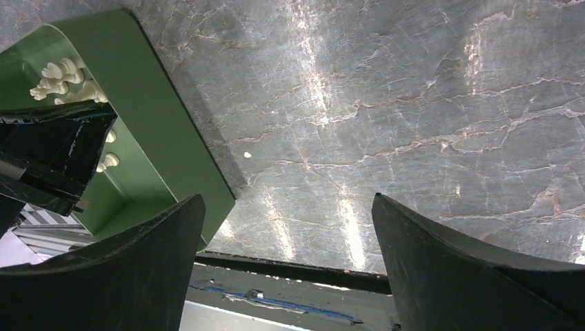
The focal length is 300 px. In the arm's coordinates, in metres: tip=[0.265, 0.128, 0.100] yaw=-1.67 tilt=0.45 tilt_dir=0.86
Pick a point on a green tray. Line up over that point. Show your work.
Green tray: at (165, 172)
Going straight down, the gripper lands at: (333, 121)
Error right in the image ≈ -0.120 m
Error up in the image ≈ -0.040 m
Image right, in the arm's axes = (cos(yaw), sin(yaw)) = (cos(-1.67), sin(-1.67)) = (-0.099, -0.995)
Image up, in the arm's axes = (-sin(yaw), cos(yaw)) = (0.995, -0.099)
Move = error right × image right + error up × image up = -0.120 × (-0.099, -0.995) + (-0.040) × (0.995, -0.099) = (-0.028, 0.123) m
Goal = tip + move = (0.265, 0.128) + (-0.028, 0.123) = (0.237, 0.251) m
Length of the move = √((-0.028)² + 0.123²) = 0.126 m
Lined up before the move (within 0.02 m)? 0.126 ≥ 0.02, so no
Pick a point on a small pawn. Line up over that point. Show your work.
Small pawn: at (39, 93)
Going straight down, the gripper lands at: (333, 121)
Error right in the image ≈ -0.276 m
Error up in the image ≈ -0.005 m (as if seen from straight overhead; perspective puts the point's pixel above the landing spot)
Image right, in the arm's axes = (cos(yaw), sin(yaw)) = (cos(-1.67), sin(-1.67)) = (-0.099, -0.995)
Image up, in the arm's axes = (-sin(yaw), cos(yaw)) = (0.995, -0.099)
Move = error right × image right + error up × image up = -0.276 × (-0.099, -0.995) + (-0.005) × (0.995, -0.099) = (0.022, 0.275) m
Goal = tip + move = (0.265, 0.128) + (0.022, 0.275) = (0.287, 0.403) m
Length of the move = √(0.022² + 0.275²) = 0.276 m
Lined up before the move (within 0.02 m)? 0.276 ≥ 0.02, so no
